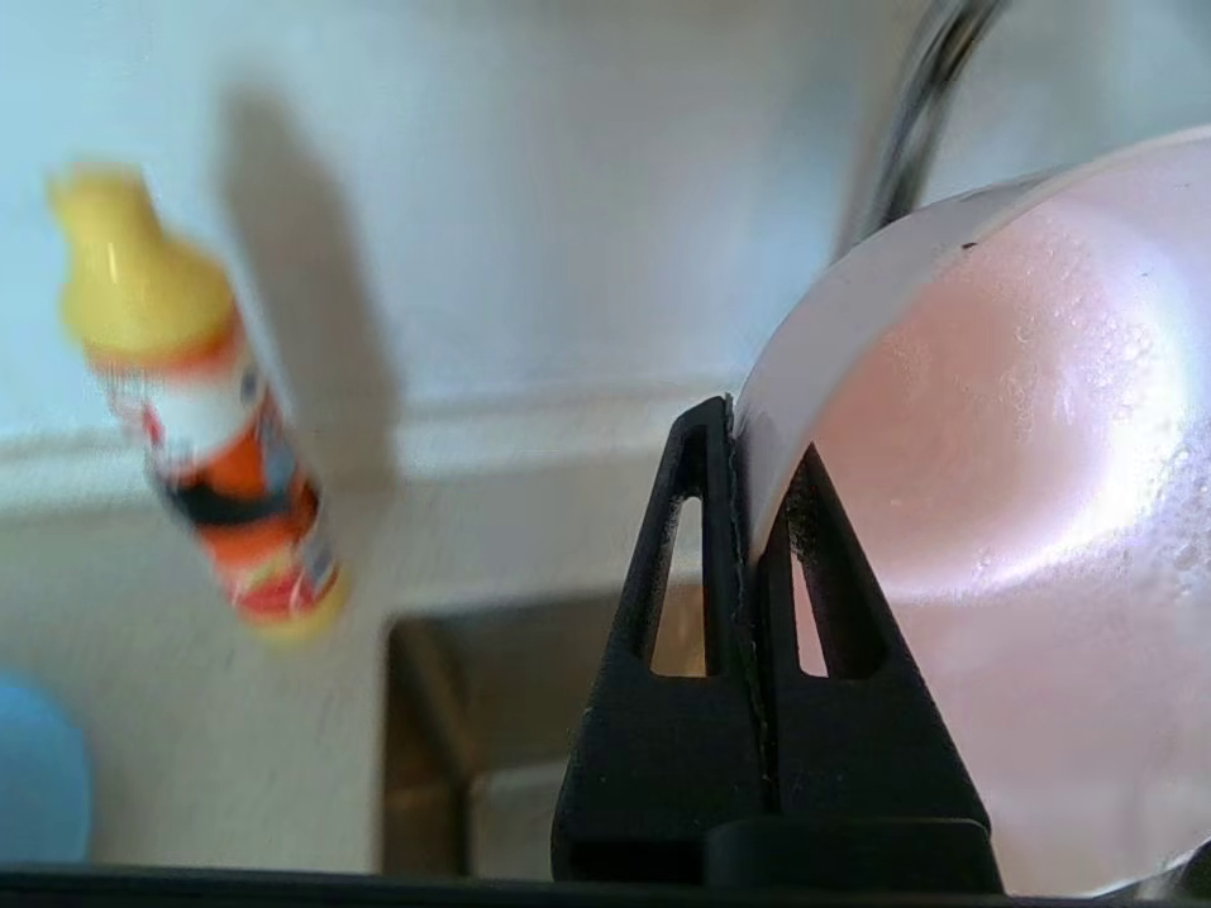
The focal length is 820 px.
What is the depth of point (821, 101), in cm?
44.4
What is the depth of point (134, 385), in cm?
31.0
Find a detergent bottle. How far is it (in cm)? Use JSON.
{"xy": [192, 416], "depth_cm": 32.4}
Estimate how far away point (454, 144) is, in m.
0.418
